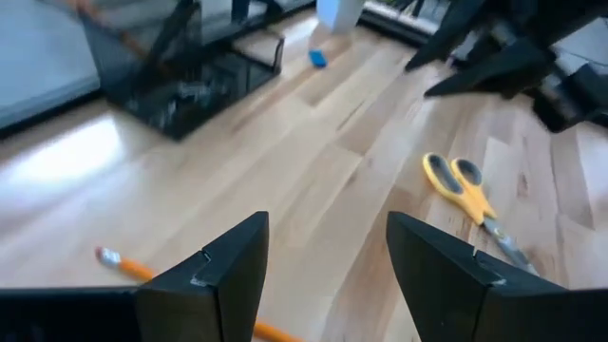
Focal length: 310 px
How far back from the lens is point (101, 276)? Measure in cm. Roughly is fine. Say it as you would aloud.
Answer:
twenty-two centimetres
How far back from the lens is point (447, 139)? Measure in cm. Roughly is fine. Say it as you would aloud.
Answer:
forty-two centimetres
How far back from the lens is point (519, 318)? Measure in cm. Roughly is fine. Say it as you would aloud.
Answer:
five centimetres
